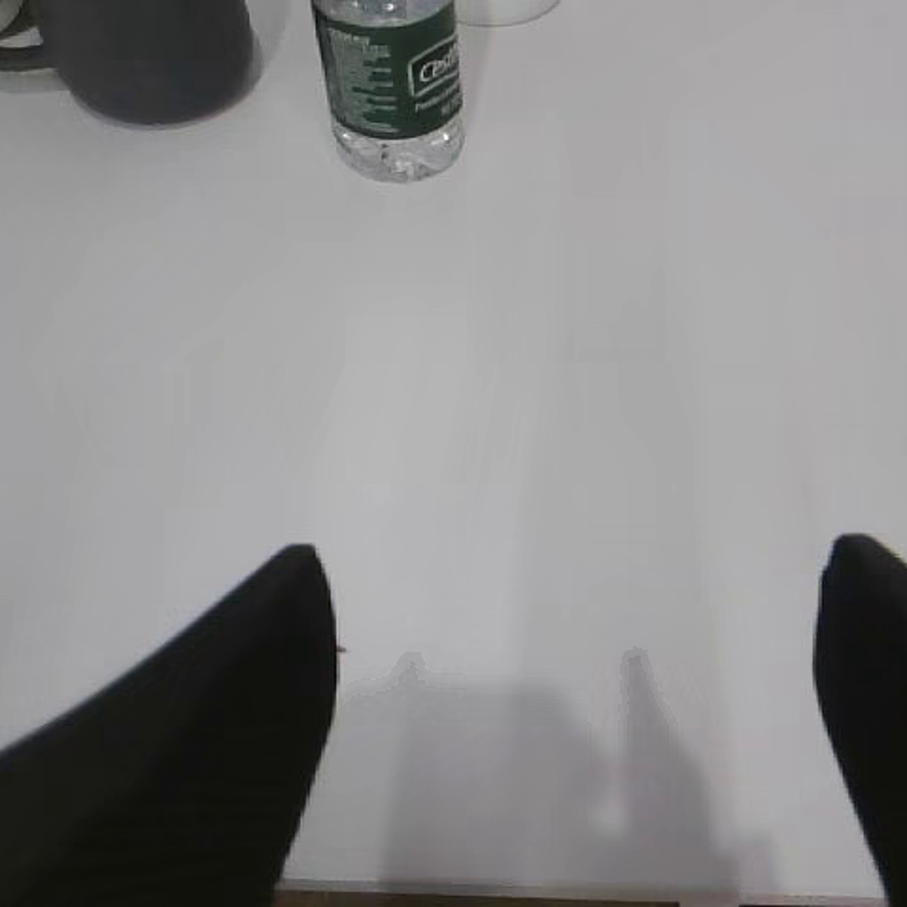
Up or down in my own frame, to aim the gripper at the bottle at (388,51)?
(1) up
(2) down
(1) up
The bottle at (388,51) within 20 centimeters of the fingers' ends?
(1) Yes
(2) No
(2) No
